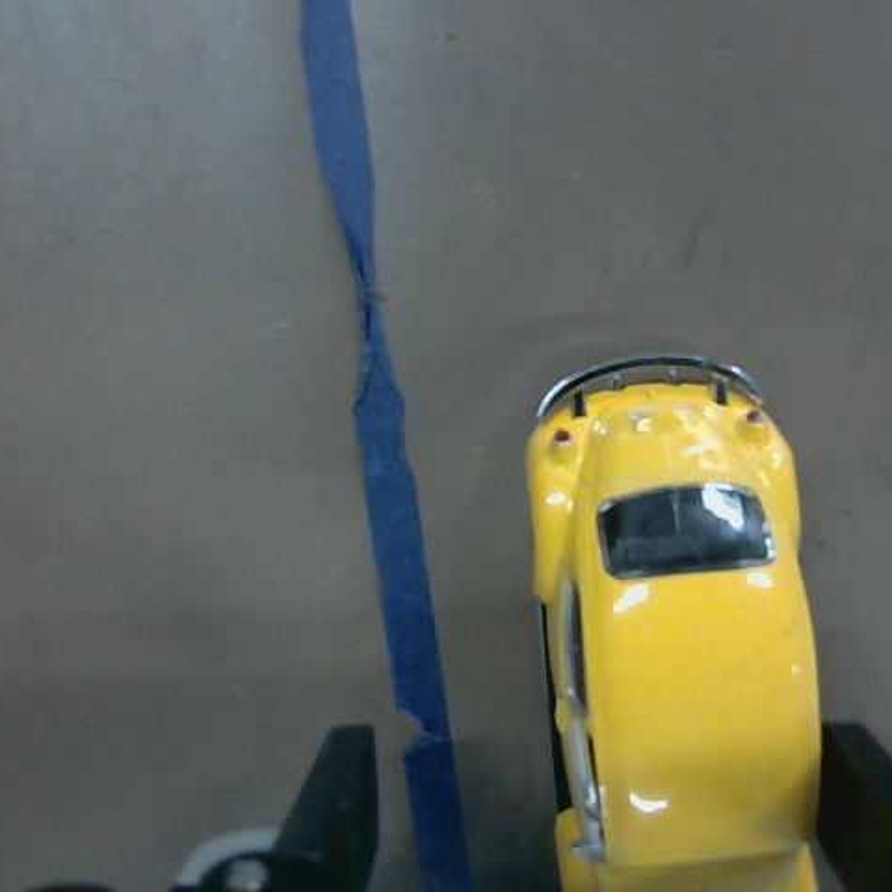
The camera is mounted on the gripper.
the yellow beetle car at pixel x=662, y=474 left-right relation to gripper: right
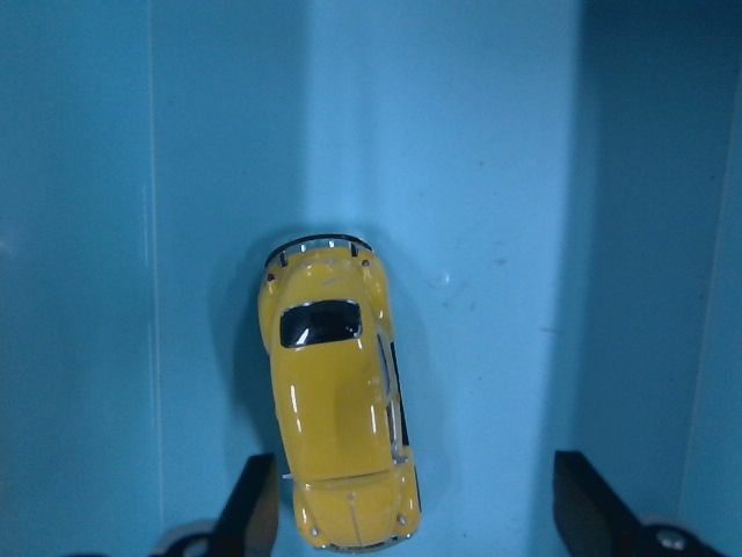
the light blue bin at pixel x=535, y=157 left-right relation to gripper: right
